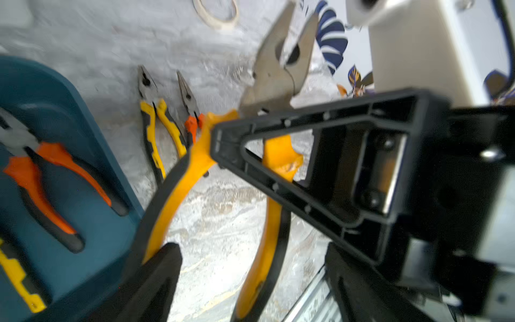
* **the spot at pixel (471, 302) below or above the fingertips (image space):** below
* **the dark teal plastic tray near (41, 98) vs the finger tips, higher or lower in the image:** higher
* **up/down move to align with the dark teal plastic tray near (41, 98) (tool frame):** up: 0.048 metres
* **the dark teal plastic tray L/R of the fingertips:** left
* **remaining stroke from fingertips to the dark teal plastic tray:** 0.140 metres
